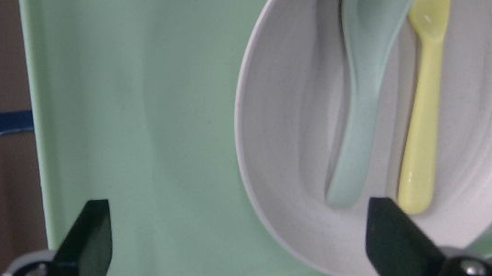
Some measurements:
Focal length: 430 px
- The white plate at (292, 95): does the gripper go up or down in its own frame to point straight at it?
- up
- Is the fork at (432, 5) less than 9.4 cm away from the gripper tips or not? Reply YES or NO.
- NO
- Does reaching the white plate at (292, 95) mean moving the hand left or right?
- right
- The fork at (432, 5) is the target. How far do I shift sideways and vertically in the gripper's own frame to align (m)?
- right 0.105 m, up 0.077 m
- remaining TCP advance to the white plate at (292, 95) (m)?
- 0.069 m
